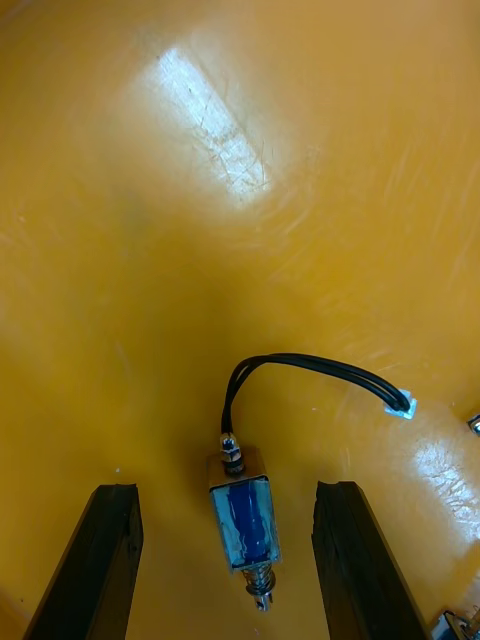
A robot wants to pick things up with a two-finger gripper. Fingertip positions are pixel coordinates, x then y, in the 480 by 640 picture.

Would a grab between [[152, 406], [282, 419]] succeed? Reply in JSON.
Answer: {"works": false, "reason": "slips"}

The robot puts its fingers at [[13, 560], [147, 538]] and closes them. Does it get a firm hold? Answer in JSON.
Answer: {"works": false, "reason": "misses"}

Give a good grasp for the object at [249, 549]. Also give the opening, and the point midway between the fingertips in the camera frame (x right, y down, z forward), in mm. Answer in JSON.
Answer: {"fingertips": [[174, 505], [307, 482]], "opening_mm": 39, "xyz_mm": [3, 53, 113]}

